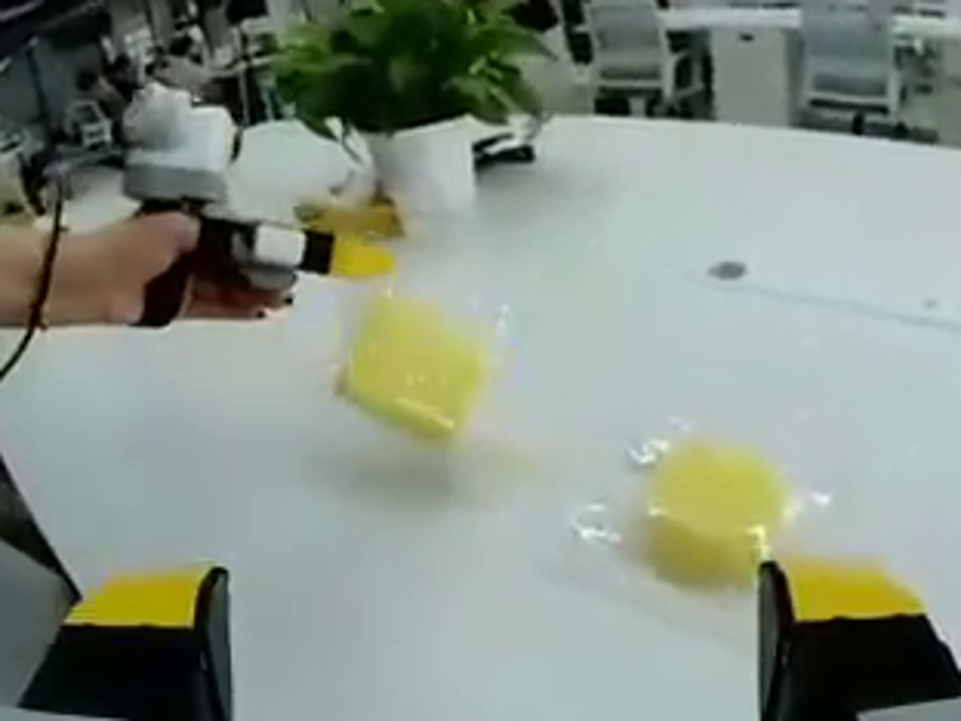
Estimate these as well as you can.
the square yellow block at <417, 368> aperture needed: 0.09 m
